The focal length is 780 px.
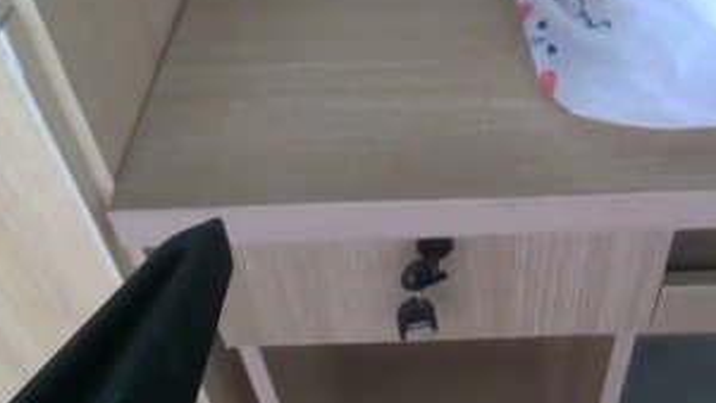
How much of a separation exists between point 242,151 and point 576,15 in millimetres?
209

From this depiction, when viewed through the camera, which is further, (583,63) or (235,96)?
(235,96)

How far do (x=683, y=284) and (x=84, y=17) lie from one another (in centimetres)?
37.9

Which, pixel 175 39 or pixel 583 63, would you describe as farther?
pixel 175 39

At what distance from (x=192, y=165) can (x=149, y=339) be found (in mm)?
364

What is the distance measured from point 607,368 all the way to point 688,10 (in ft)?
0.94

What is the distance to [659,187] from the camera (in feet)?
1.35

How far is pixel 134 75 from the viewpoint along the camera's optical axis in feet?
1.60

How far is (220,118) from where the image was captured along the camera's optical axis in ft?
1.59

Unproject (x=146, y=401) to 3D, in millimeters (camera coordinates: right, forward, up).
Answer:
(-26, 99, -25)

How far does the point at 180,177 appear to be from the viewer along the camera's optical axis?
451mm

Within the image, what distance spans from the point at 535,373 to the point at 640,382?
0.690 feet

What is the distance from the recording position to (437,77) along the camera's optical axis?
1.631 ft

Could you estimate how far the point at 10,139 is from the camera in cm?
40.6

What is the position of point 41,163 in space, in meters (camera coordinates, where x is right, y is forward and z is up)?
(-0.156, 0.416, 0.017)

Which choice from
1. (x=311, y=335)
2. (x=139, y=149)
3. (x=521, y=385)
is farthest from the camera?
(x=521, y=385)

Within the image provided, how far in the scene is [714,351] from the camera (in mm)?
1090

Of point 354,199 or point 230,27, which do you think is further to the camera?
point 230,27

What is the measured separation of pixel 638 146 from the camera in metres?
0.43

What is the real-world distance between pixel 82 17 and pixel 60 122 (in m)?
0.06

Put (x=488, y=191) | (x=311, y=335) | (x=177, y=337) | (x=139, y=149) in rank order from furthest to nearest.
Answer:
1. (x=311, y=335)
2. (x=139, y=149)
3. (x=488, y=191)
4. (x=177, y=337)

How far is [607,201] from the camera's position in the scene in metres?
0.41

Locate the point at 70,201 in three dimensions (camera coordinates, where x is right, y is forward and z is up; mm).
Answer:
(-149, 433, -2)
